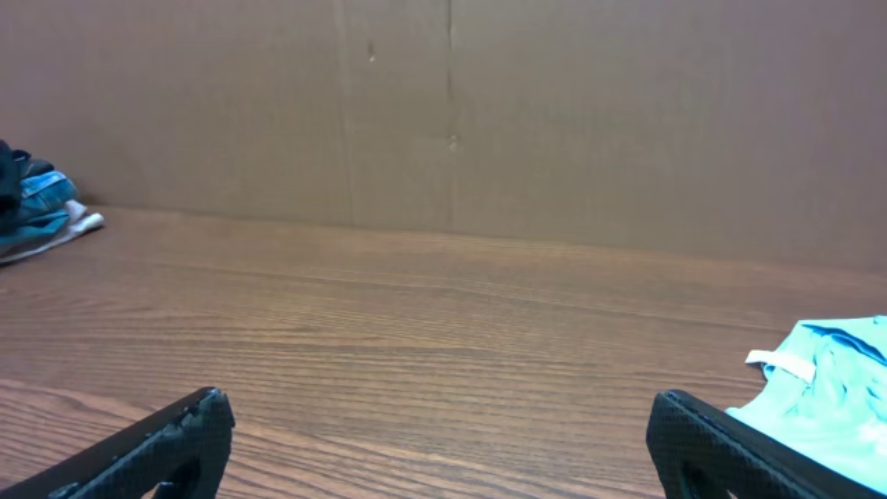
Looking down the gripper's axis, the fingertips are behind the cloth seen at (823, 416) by 17.8 cm.
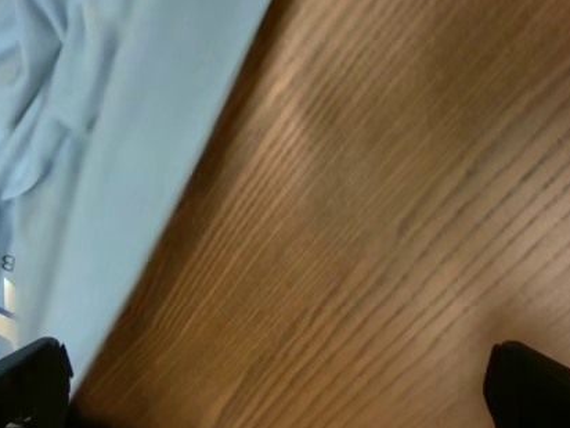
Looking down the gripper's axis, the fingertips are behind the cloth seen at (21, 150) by 19.0 cm.
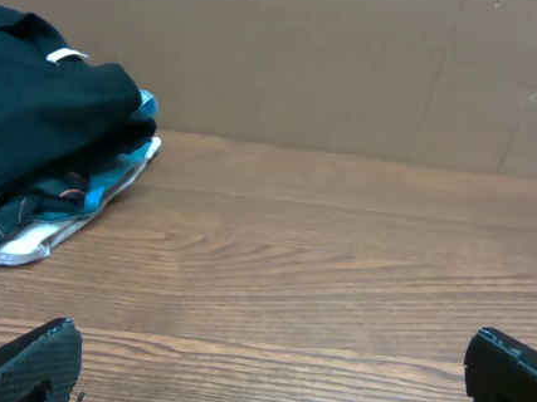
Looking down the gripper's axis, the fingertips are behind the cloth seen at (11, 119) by 22.9 cm.
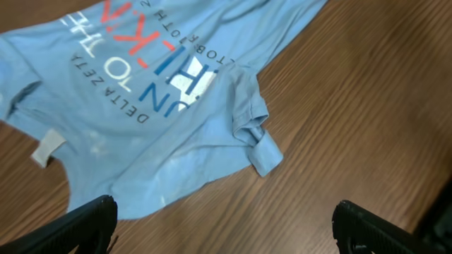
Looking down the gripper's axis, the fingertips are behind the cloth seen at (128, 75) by 26.0 cm.
